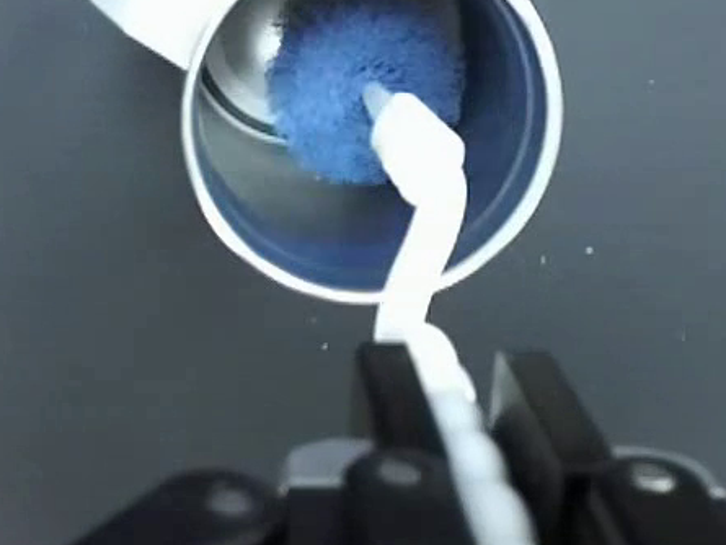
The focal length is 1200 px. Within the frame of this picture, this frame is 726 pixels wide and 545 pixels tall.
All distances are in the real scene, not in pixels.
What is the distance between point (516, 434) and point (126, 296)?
1.220 ft

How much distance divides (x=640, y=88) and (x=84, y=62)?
0.229 metres

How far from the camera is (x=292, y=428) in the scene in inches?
21.05

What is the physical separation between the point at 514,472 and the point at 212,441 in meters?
0.389

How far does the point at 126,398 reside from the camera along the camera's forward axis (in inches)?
20.54

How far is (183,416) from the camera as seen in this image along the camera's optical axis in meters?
0.527

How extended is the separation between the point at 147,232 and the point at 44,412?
95 millimetres

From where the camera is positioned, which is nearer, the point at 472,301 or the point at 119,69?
the point at 119,69

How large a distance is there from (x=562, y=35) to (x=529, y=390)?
1.202ft

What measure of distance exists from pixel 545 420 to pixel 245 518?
46 millimetres

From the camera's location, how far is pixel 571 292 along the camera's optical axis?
20.94 inches

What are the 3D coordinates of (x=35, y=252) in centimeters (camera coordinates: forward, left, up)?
(49.9, 14.0, 0.9)

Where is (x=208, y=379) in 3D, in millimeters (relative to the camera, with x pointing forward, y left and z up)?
(524, 69, -47)

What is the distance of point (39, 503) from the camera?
1.741ft

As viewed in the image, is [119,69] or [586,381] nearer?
[119,69]

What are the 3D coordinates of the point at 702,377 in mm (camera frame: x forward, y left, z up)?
(550, -150, -47)

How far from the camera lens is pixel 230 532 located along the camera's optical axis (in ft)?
0.374

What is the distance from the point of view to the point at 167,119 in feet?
1.603

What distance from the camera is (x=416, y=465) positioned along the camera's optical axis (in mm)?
130

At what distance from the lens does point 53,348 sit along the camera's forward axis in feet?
1.679
